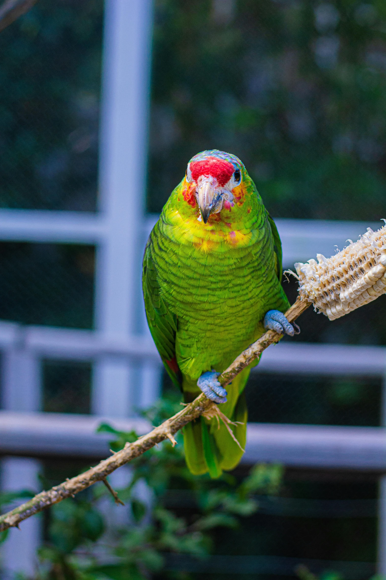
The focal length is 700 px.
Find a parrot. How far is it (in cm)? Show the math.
Position in the image: (214, 296)
Edges: (212, 476), (214, 149)
Apparent size = √((214 − 212)² + (476 − 149)²) = 327 px
Physical size ≈ 30.0 cm
Distance from the camera = focal length × physical size / apparent size = 700 × 30.0 / 327 = 64.2 cm
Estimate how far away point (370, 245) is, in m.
0.48
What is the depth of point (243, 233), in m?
0.63
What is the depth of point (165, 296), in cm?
65.7
